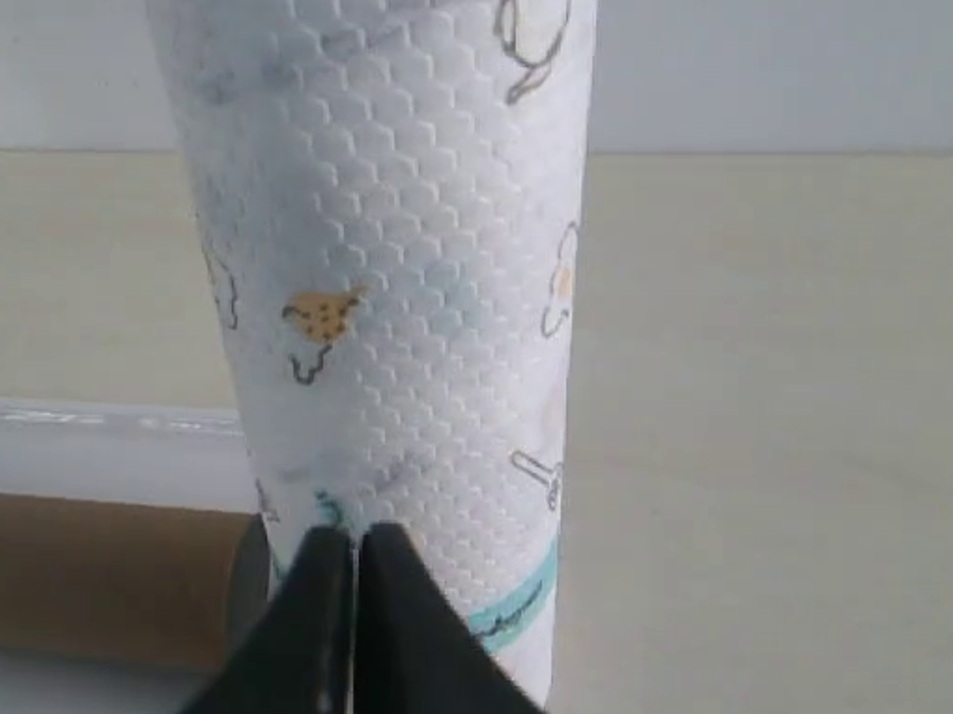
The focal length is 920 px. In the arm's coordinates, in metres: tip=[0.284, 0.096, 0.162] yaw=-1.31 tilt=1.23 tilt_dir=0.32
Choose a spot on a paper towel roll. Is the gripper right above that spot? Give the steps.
Paper towel roll: at (378, 94)
Spot straight below the gripper: below the picture
Offset right in the picture ≈ 0.009 m
Offset up in the picture ≈ 0.063 m
Picture right, in the arm's axes = (cos(yaw), sin(yaw)) = (cos(-1.31), sin(-1.31)) = (0.258, -0.966)
Picture up, in the arm's axes = (-sin(yaw), cos(yaw)) = (0.966, 0.258)
Move = offset right × picture right + offset up × picture up = 0.009 × (0.258, -0.966) + 0.063 × (0.966, 0.258) = (0.063, 0.008) m
Target = tip + move = (0.284, 0.096) + (0.063, 0.008) = (0.347, 0.104) m
Distance to move = √(0.063² + 0.008²) = 0.064 m
Lined up (within 0.02 m)? 0.064 ≥ 0.02, so no
